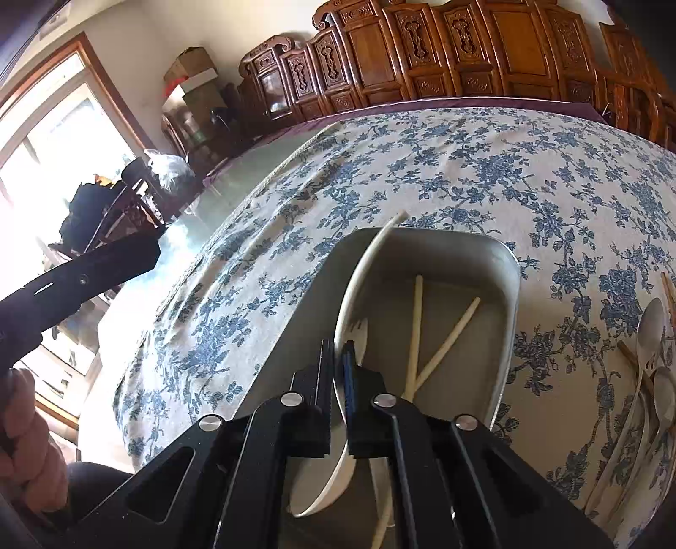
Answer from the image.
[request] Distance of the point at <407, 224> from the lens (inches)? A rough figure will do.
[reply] Depth: 10in.
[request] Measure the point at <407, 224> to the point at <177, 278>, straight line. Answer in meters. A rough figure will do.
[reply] It comes to 0.38m.
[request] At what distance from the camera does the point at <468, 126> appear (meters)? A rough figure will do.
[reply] 0.35m from the camera.
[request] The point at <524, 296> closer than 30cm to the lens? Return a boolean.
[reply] true
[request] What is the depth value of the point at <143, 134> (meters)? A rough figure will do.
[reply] Close to 1.34m.
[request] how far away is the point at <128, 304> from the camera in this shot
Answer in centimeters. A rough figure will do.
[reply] Depth: 45cm.
